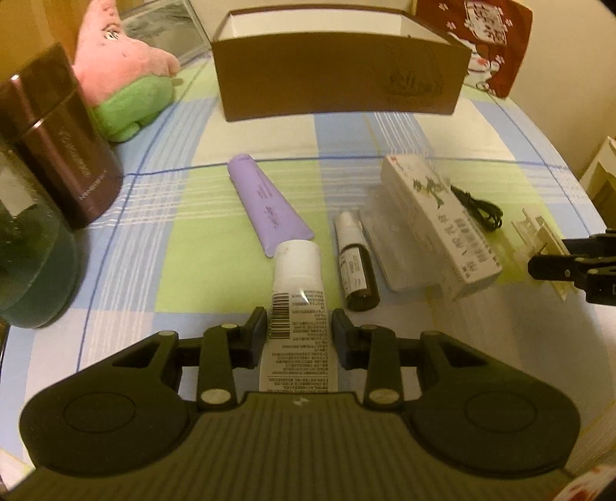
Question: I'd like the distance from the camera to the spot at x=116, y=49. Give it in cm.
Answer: 25.6 centimeters.

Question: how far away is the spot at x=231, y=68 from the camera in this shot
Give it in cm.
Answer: 28.8 centimeters.

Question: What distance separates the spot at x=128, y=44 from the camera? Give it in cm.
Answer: 26.7 centimeters.

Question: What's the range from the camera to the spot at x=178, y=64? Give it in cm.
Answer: 39.8 centimeters.

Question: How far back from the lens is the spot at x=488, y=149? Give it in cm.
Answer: 33.1 centimeters.

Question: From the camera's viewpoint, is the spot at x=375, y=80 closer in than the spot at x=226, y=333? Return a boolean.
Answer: False

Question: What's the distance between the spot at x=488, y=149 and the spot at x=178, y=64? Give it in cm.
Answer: 52.0 centimeters.

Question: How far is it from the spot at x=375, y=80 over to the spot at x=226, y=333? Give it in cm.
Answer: 35.8 centimeters.

